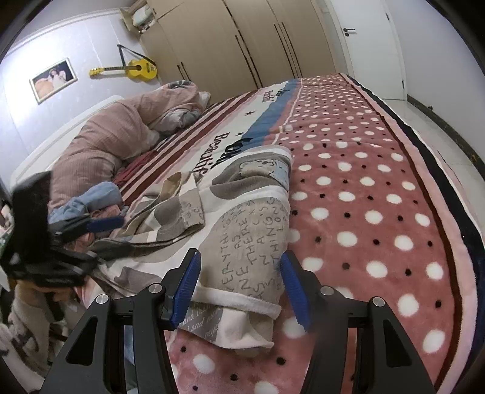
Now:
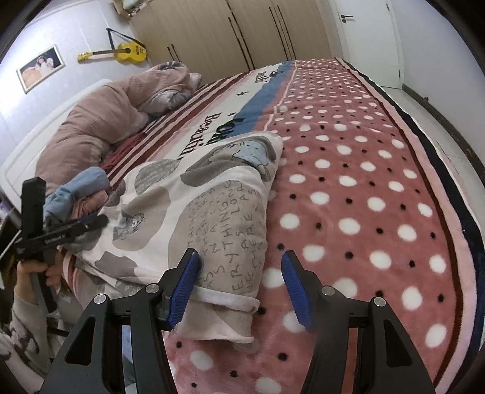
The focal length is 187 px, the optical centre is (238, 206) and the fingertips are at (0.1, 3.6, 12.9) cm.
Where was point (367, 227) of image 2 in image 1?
[364, 239]
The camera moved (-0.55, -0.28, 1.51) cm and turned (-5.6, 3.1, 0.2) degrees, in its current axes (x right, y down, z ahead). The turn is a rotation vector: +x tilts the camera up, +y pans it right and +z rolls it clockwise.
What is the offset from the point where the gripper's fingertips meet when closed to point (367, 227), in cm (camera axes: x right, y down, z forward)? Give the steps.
Same point in image 1: (364, 239)
Lens distortion: large, but it has little effect on this depth
Corrected for the turn = (364, 239) rotated by (5.6, -3.1, -0.2) degrees = (348, 219)
Parallax in x = 348 - 367 = -19 px
Pixels from centre = 348 - 238 = 110 px
Depth = (focal length × move right - pixels from centre × move ahead) / parallax = (187 × (-0.55) - 110 × 1.51) / (-19) = (-102.85 - 166.1) / (-19) = -268.95 / (-19) = 14.2 cm
Right of the camera ≈ 12.0 cm
Down from the camera ≈ 2.0 cm
From the fingertips = (right, down, depth) - fingertips = (12.0, 2.0, 14.2) - (0.1, 3.6, 12.9) = (11.9, -1.6, 1.3) cm
Between the fingers? no
